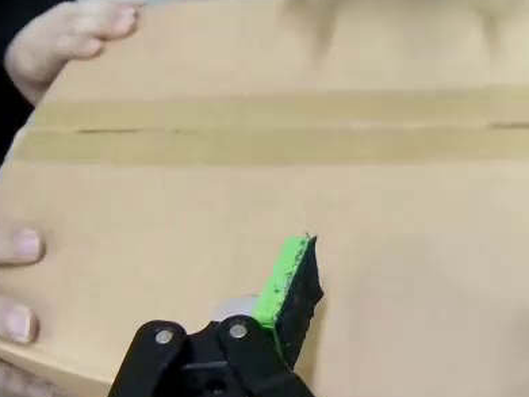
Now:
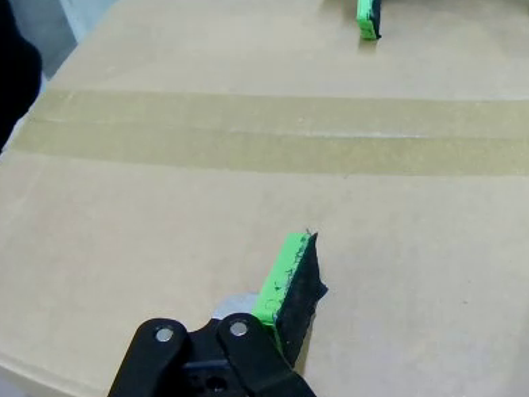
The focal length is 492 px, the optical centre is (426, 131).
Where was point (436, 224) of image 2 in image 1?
[382, 208]
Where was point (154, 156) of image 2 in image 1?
[138, 157]
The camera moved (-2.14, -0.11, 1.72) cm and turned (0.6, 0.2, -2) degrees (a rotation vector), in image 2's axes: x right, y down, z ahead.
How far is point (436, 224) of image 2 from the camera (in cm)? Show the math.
Same point in image 1: (382, 208)
Lens distortion: small
With the camera's turn undone = (382, 208) rotated by (-0.6, -0.2, 2) degrees = (377, 212)
Disparity in x = 377 - 436 = -59 px
Pixels from centre = 377 - 426 = -49 px
Depth = (focal length × move right - pixels from centre × move ahead) / disparity = (492 × (-2.14) - (-49) × 1.72) / (-59) = (-1052.88 - (-84.28)) / (-59) = -968.6 / (-59) = 16.4 cm
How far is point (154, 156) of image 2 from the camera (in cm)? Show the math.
Same point in image 1: (138, 157)
Lens distortion: too large to triangulate
Depth ≈ 18.2 cm
